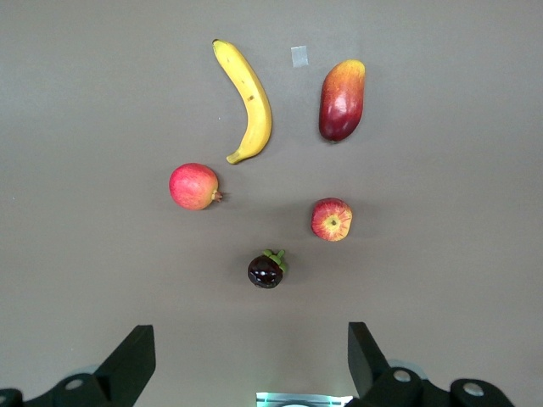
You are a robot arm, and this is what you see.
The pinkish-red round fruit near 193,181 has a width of 75 mm.
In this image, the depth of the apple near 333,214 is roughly 511 mm.
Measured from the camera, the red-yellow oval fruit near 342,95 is 470 mm away.
